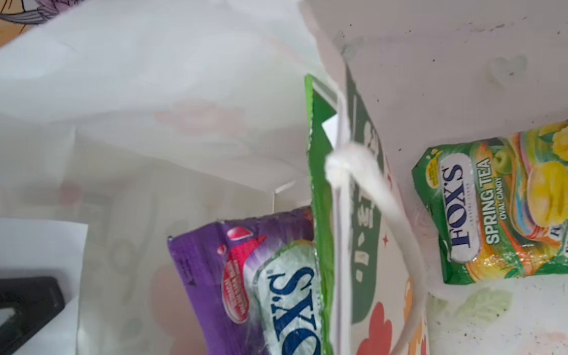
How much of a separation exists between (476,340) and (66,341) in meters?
0.301

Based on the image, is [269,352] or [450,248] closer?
[269,352]

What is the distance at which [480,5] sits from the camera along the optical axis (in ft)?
1.187

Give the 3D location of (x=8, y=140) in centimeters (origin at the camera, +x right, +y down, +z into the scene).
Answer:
(-10.1, -1.1, 15.0)

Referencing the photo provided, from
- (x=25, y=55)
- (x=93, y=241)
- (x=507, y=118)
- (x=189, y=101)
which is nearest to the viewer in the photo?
(x=25, y=55)

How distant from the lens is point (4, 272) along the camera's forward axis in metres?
0.153

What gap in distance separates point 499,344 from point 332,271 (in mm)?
282

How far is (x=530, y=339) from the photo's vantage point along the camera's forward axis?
251mm

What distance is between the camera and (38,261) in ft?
0.520

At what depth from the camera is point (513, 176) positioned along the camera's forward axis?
27.0 centimetres

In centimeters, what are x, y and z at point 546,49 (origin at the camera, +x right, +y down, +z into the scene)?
(25.5, -11.6, 31.1)

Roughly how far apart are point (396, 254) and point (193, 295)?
0.263 ft

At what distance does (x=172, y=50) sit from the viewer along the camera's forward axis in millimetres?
120

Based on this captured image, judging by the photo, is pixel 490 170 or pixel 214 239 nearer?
pixel 214 239

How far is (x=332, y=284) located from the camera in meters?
0.077

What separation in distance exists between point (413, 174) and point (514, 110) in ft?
0.368

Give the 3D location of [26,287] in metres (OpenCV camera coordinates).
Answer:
(-0.101, 0.042, 0.151)

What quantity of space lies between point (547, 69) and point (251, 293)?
0.345 meters

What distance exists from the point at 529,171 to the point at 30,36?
0.318 m

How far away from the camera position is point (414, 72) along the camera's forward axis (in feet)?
1.256

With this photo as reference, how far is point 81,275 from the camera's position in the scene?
16.4cm

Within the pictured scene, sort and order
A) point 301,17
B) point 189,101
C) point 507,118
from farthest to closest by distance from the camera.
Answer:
point 507,118, point 189,101, point 301,17

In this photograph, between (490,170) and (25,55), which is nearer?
(25,55)
